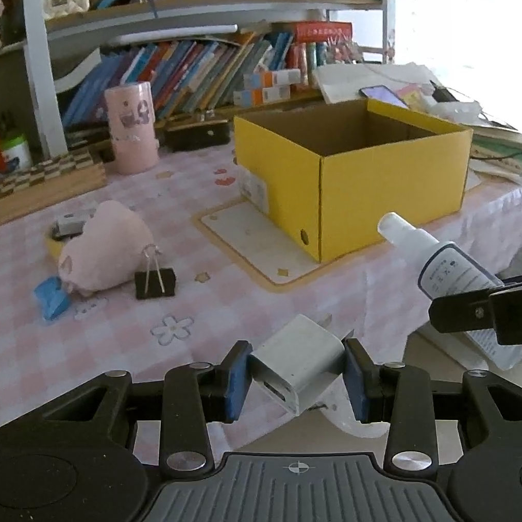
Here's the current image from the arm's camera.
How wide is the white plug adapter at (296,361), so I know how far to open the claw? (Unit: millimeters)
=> 33 millimeters
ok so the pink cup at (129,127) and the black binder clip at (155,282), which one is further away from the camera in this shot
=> the pink cup
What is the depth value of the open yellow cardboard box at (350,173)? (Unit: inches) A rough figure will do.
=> 15 inches
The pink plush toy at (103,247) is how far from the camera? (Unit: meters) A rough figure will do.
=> 0.36 meters
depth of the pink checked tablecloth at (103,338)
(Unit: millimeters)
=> 325 millimeters
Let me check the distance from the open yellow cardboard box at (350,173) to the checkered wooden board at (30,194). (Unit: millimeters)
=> 549 millimeters
